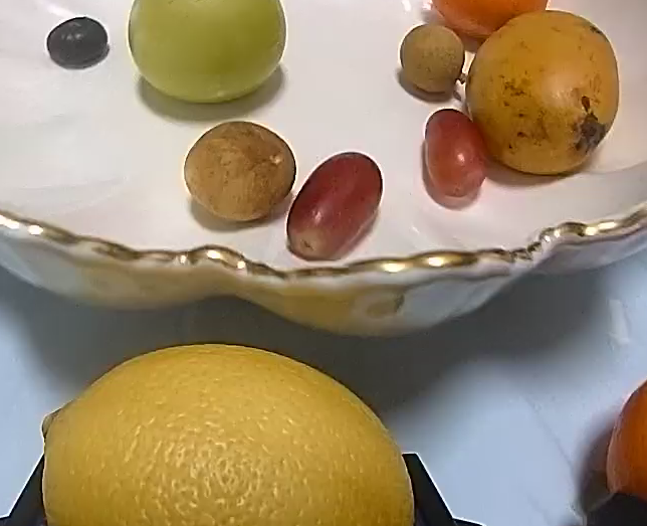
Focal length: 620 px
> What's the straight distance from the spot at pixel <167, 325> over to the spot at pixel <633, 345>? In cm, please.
12.6 centimetres
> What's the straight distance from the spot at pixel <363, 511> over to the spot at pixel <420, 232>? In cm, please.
9.3 centimetres
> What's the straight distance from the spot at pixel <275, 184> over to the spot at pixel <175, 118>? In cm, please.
5.5 centimetres
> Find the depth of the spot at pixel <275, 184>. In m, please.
0.151 metres
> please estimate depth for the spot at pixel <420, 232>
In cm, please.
16.2 centimetres
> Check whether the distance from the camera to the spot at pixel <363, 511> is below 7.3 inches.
yes
